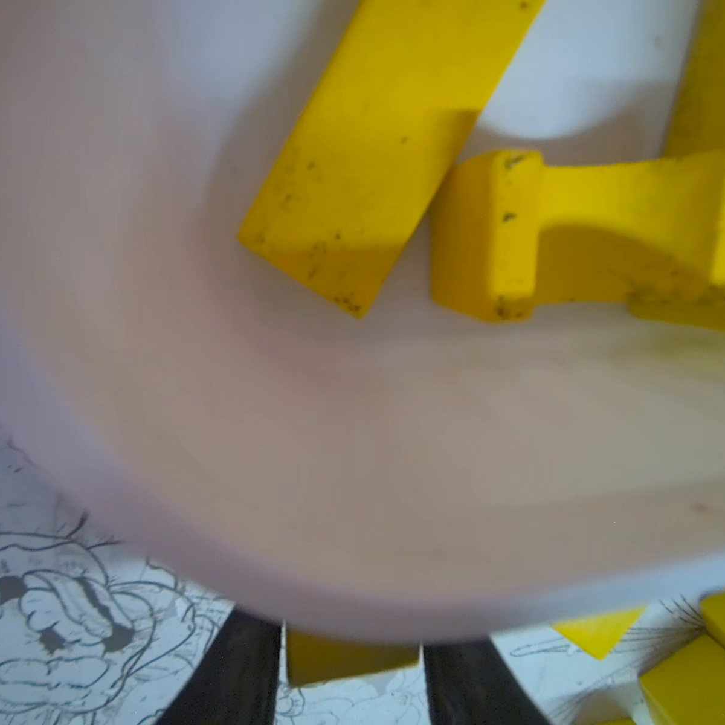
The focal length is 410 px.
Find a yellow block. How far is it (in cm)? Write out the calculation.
Location: (420, 61)
Edge pixels: (318, 85), (454, 161)
Size in pixels = √((454 - 318)² + (161 - 85)²) = 156 px
Real size ≈ 2.9 cm
Distance from the camera = focal length × real size / size in pixels = 410 × 2.9 / 156 = 7.6 cm
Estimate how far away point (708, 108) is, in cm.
9.3
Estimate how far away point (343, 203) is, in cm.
7.8
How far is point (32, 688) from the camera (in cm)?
10.6
